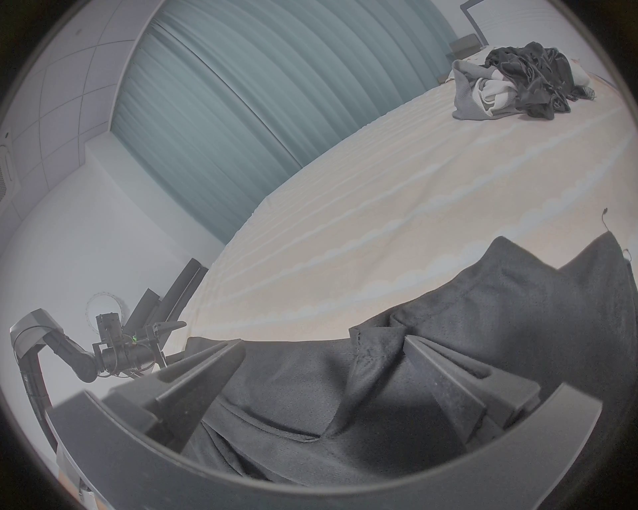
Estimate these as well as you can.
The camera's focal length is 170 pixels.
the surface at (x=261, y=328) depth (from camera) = 21.7 centimetres
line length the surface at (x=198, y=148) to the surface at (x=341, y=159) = 172.6 centimetres
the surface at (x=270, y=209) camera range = 80.8 centimetres
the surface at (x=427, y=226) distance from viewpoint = 15.1 centimetres
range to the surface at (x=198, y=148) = 137.7 centimetres
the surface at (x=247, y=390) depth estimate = 14.4 centimetres
